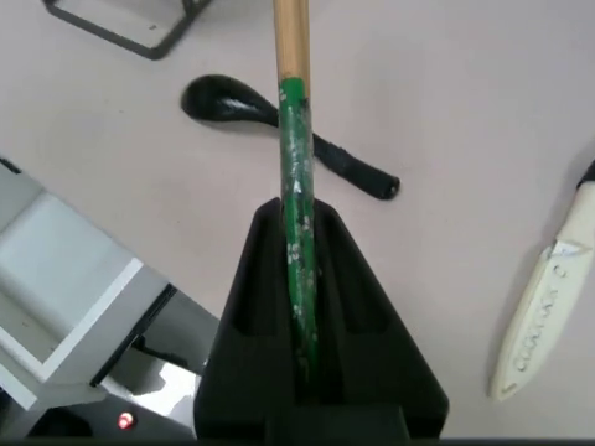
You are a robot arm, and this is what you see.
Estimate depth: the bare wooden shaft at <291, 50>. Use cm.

It's about 10.2 cm away.

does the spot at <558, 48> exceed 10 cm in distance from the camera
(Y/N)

Y

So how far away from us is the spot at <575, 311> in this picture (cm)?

Estimated at 26.4 cm.

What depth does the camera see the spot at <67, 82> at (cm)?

30.0 cm.

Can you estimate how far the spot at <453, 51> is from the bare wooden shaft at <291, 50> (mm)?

Best guess: 289 mm.

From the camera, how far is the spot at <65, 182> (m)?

That's 0.269 m.

